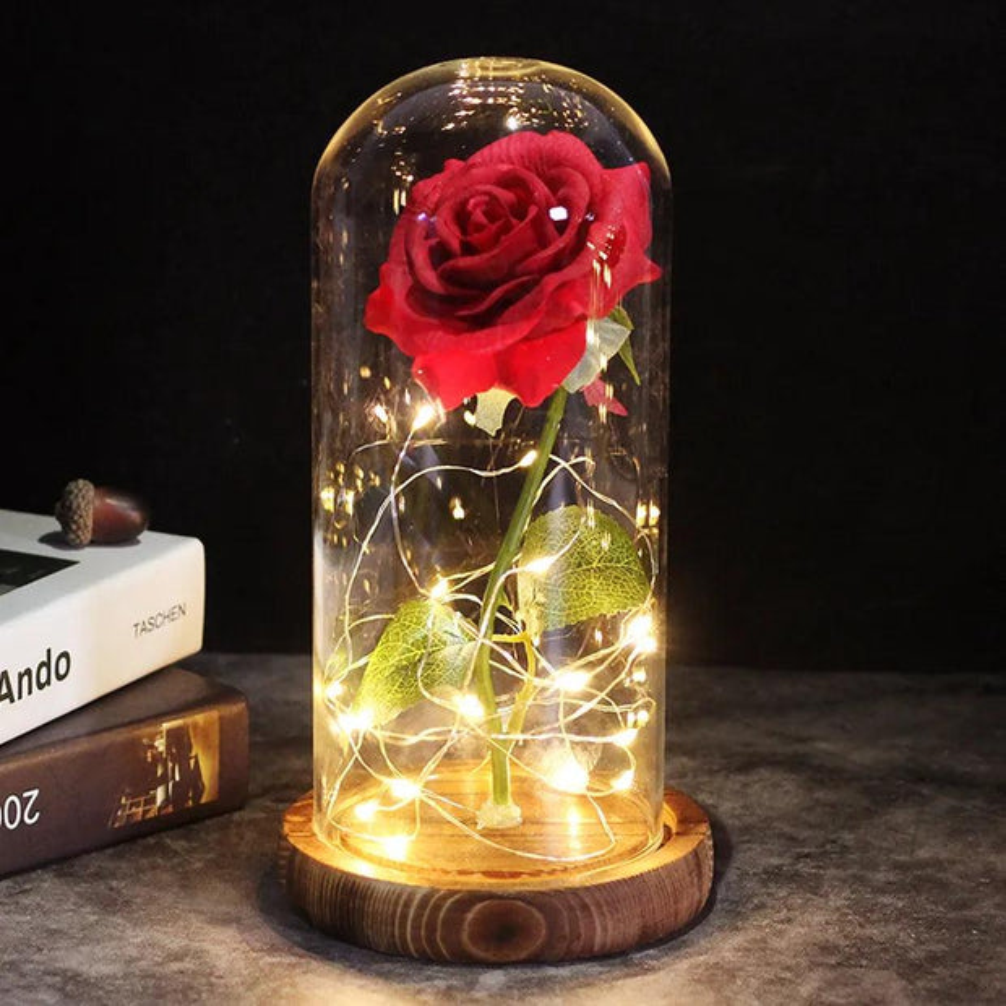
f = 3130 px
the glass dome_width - 9.1 cm
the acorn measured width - 1.7 cm
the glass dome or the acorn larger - the glass dome
